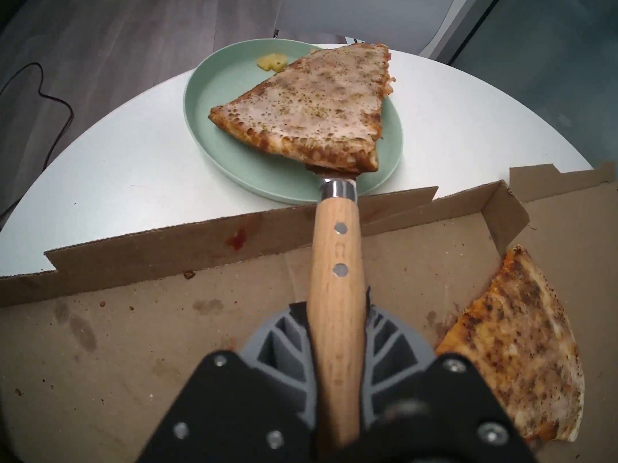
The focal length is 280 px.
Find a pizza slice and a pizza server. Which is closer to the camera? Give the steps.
Pizza slice: pixel (311, 110), depth ≈ 17.8 cm
Pizza server: pixel (336, 282), depth ≈ 10.0 cm
Compare the depths: 10.0 < 17.8
Answer: pizza server
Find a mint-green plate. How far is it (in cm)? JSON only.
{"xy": [211, 137], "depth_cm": 20.4}
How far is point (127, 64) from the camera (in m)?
1.111
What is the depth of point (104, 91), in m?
1.020
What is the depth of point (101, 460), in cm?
10.5
